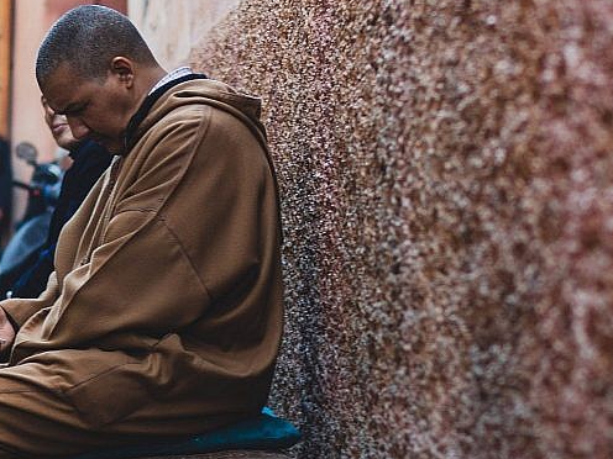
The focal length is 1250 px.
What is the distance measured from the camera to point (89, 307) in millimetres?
2682

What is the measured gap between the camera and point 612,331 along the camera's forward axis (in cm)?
143

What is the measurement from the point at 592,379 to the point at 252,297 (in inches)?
54.1

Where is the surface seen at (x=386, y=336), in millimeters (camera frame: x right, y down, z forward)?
(150, 201, 2357)

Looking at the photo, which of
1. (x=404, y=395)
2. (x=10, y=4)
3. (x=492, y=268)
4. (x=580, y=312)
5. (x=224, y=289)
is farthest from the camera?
(x=10, y=4)

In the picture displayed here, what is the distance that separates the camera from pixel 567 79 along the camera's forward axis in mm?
1536

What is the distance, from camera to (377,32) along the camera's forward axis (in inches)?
93.5

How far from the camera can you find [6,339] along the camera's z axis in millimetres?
3251

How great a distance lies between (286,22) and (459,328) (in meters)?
1.60

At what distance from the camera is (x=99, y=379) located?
260cm

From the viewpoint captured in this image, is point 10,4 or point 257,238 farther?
point 10,4

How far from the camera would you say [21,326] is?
3.31 m

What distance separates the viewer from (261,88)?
3.81 metres

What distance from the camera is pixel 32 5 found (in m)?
12.2

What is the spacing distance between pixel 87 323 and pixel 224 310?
303 millimetres

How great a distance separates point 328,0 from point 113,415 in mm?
1025

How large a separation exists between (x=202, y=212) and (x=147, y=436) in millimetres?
492

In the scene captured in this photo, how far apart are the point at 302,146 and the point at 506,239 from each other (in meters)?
1.45

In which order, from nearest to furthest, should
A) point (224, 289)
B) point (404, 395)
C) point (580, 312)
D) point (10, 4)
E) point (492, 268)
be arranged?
point (580, 312) → point (492, 268) → point (404, 395) → point (224, 289) → point (10, 4)

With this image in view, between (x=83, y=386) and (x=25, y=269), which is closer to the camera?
(x=83, y=386)

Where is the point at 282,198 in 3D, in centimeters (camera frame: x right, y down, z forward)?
(-7, -9, 344)

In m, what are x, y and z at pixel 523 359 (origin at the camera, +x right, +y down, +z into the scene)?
(0.29, 0.17, 1.67)

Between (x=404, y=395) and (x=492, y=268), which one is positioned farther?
(x=404, y=395)
